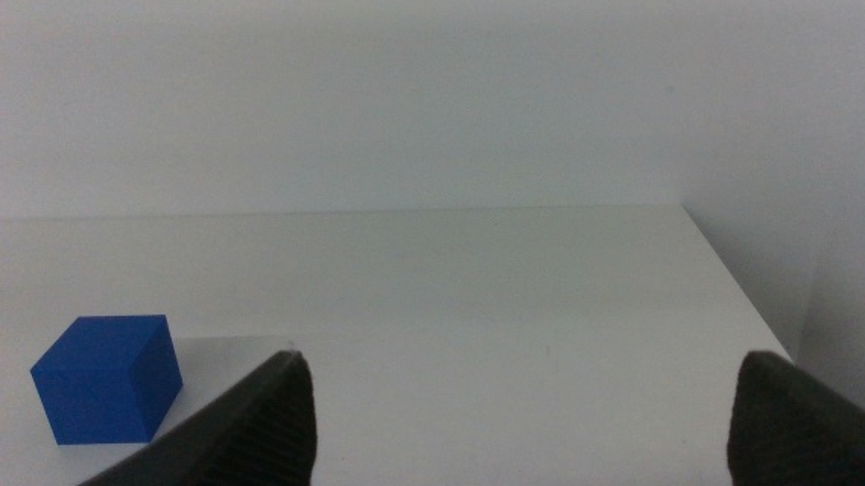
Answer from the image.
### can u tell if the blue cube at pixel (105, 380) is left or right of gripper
Pretty sure it's left.

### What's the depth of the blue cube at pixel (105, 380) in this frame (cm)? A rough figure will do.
It's roughly 35 centimeters from the lens.

